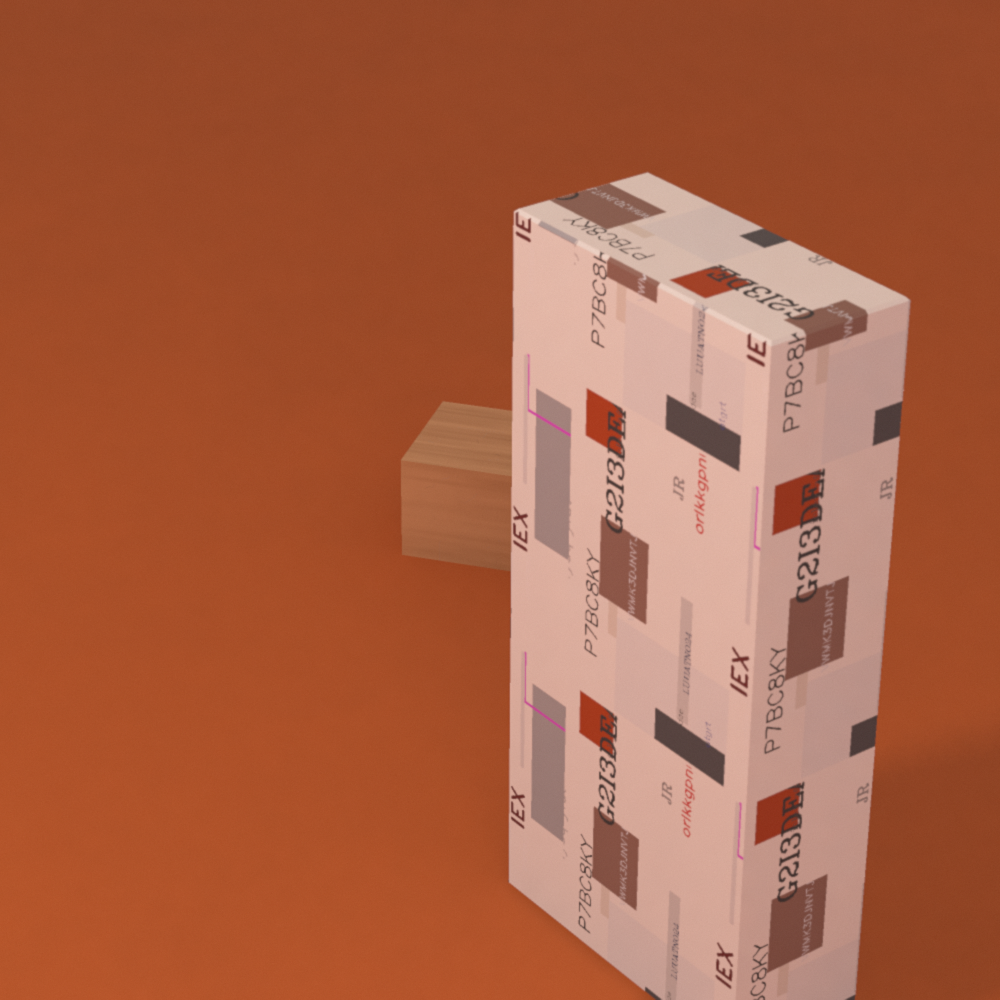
In camera coordinates, the box near (697, 588) has a depth of 63.1cm.
The distance between the camera and pixel (471, 550) comes out to 87.8cm.
The range from the camera to pixel (623, 952) is 69.9cm.
Of the two, pixel (498, 414) and pixel (869, 587), the one nearest the camera is pixel (869, 587).
Pixel (822, 988) lies at roughly 68.4cm from the camera.
In camera coordinates, pixel (565, 671) has a depth of 68.4cm.
